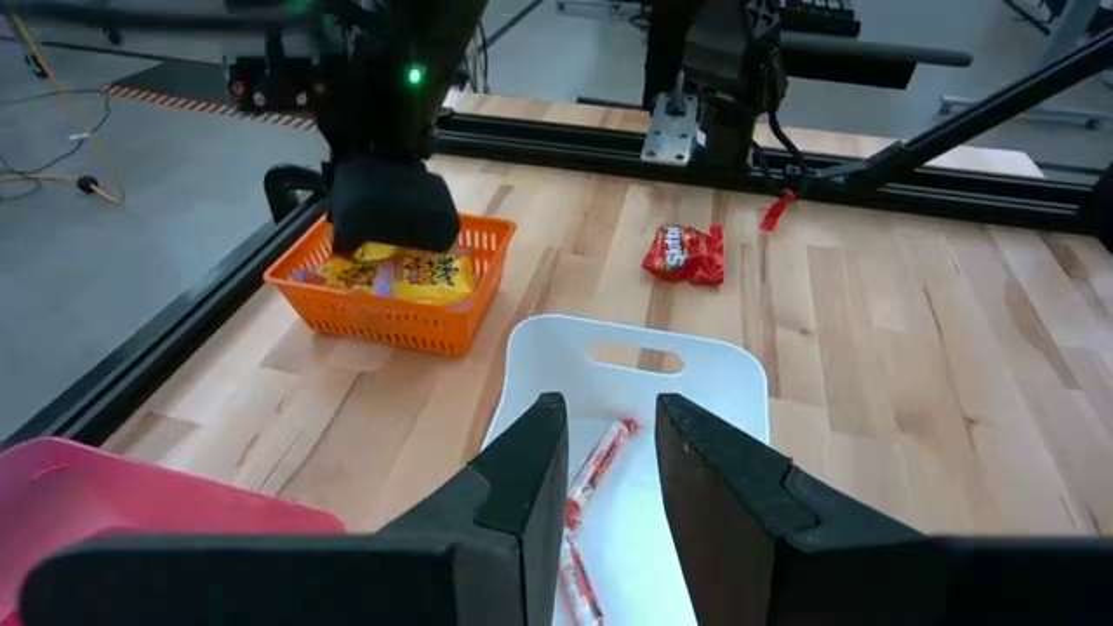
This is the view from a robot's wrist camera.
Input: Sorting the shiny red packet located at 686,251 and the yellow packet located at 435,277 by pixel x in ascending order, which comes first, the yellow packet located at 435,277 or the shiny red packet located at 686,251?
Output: The yellow packet
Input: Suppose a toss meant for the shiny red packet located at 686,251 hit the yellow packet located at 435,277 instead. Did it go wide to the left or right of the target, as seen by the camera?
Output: Left
